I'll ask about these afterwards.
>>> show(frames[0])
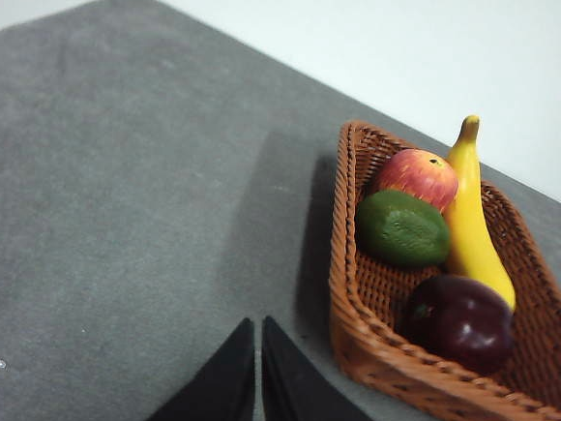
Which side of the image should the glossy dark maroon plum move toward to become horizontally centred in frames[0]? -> left
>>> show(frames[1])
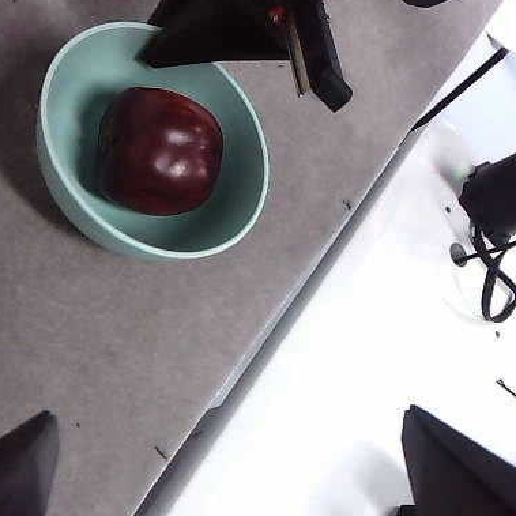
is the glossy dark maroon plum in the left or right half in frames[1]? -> left
